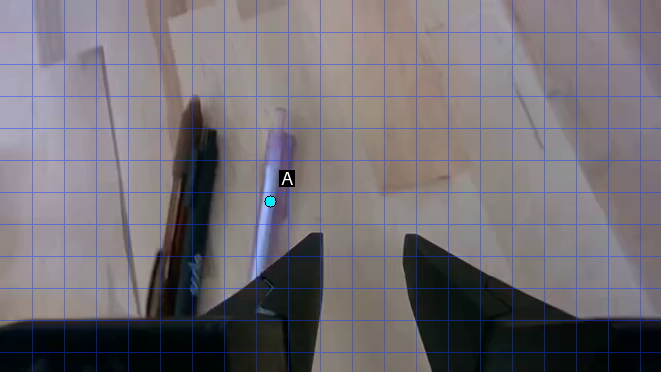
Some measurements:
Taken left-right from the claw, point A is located 41 mm left.
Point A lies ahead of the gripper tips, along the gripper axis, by 57 mm.
